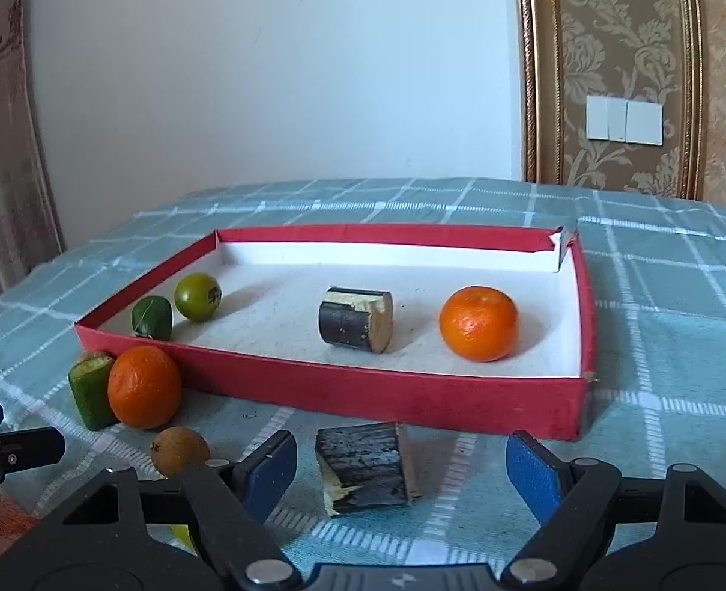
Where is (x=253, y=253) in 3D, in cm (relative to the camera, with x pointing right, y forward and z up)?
(-10.2, 40.8, 4.0)

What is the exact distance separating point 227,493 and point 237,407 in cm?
15.6

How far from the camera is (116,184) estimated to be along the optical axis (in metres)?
1.022

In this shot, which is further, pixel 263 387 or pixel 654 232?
pixel 654 232

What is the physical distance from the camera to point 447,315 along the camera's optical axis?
0.237 meters

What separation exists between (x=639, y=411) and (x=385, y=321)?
5.71 inches

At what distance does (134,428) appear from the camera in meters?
0.206

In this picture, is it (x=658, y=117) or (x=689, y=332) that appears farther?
(x=658, y=117)

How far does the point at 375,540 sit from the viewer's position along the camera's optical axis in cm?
14.5

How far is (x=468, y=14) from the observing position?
0.768m

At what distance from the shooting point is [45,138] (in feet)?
3.181

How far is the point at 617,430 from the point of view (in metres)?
0.175

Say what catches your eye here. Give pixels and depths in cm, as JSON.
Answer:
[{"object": "red box", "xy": [381, 396], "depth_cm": 19.3}, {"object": "green tomato", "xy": [196, 296], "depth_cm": 30.2}, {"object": "dark green fruit", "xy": [152, 317], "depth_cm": 27.7}]

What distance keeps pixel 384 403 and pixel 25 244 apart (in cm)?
123.5

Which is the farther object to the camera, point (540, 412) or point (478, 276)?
point (478, 276)

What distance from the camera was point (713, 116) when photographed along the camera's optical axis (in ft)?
2.368

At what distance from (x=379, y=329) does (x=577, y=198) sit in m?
0.420

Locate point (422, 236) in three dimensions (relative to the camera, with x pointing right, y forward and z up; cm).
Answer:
(4.6, 35.2, 4.7)
